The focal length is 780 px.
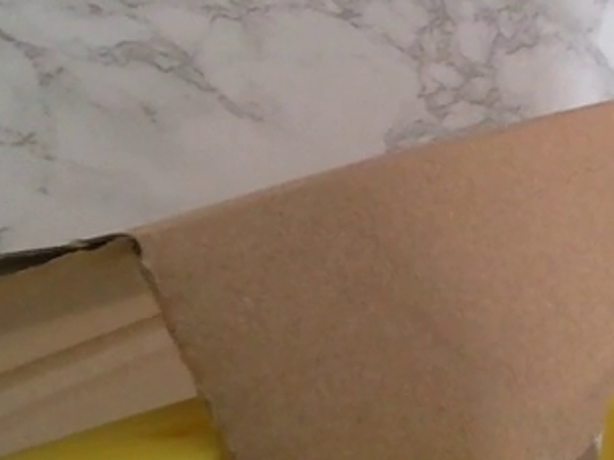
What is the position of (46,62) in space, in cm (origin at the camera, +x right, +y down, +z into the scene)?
(-7.6, -5.0, 24.1)

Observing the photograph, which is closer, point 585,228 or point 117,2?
point 585,228

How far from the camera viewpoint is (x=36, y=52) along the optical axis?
0.240 meters

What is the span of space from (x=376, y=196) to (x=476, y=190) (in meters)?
0.021

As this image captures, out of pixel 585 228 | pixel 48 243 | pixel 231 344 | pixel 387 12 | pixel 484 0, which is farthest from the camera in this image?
pixel 484 0

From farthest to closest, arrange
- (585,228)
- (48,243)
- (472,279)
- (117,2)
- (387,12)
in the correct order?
1. (387,12)
2. (117,2)
3. (48,243)
4. (585,228)
5. (472,279)

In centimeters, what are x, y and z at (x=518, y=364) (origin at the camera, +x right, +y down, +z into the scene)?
(2.9, 1.8, 10.3)

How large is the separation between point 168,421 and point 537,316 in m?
0.054

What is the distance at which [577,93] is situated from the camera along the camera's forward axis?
1.538 feet

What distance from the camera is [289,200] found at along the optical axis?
87mm

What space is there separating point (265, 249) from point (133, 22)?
0.200m

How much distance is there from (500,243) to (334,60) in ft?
0.744

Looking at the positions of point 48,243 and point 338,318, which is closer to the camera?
point 338,318

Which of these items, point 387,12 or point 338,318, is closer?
point 338,318

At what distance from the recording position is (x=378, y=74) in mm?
341

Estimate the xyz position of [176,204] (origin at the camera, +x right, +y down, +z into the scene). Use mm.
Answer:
(-42, -9, 267)

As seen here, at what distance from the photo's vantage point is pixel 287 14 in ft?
1.012

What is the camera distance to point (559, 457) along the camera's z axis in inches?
4.06

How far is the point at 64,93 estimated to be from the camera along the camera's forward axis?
24.4 centimetres

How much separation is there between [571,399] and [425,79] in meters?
0.273

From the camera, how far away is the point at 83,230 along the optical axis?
9.62 inches

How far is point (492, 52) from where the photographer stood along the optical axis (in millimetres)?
406

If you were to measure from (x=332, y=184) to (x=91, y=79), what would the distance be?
0.178 meters
